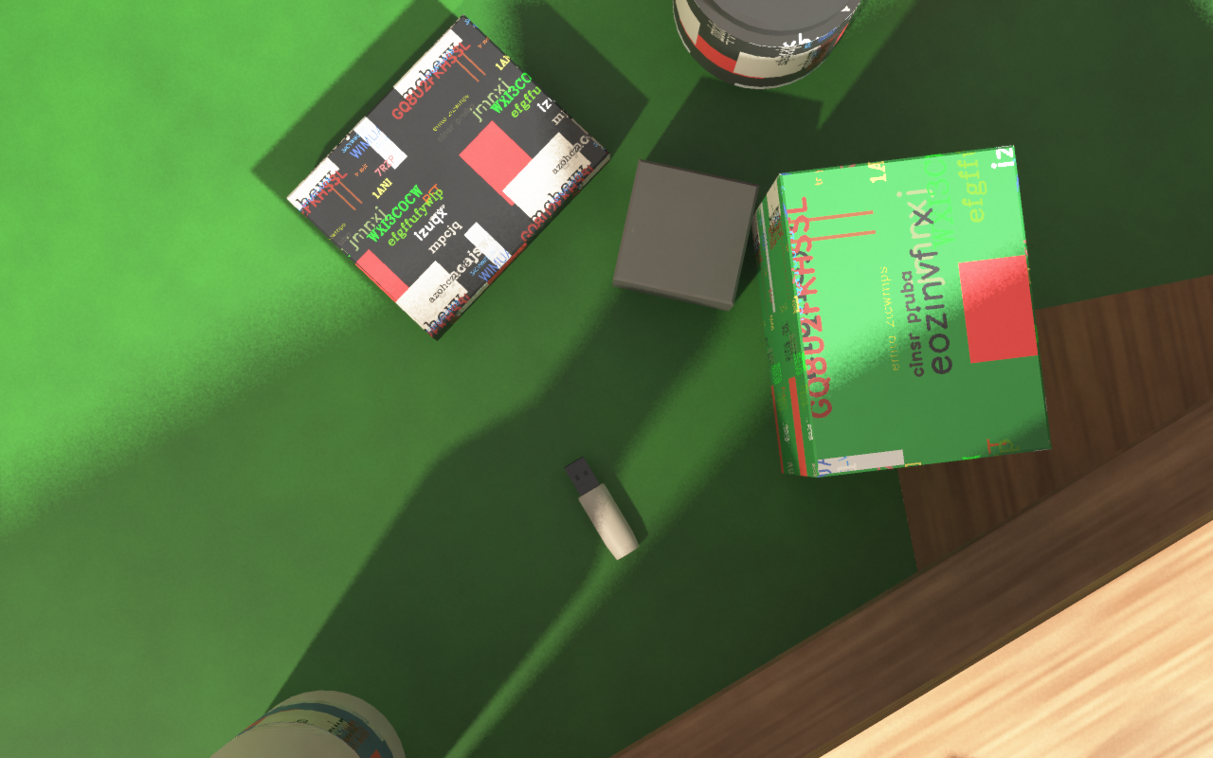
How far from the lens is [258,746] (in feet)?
2.743

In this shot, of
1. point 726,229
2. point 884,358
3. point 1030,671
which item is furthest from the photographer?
point 726,229

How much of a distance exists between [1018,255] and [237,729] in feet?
1.135

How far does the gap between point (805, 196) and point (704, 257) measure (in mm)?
128

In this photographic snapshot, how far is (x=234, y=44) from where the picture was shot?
39.00 inches

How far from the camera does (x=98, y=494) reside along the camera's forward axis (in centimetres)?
98.6

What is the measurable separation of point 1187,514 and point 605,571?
209 millimetres

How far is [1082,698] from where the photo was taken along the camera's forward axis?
697mm

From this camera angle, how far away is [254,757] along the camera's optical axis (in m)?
0.829

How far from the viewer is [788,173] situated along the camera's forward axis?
0.822m

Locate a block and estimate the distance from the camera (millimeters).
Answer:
[685,235], 946 millimeters

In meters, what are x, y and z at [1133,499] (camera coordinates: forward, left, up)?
(0.968, -0.187, -0.043)

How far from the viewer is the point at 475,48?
962 millimetres

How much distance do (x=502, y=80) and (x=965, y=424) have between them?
236mm

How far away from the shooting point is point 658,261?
3.102 ft

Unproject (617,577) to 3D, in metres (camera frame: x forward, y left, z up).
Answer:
(0.985, -0.004, -0.072)

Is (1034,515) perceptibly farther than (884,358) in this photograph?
Yes

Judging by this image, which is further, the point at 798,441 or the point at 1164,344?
the point at 1164,344
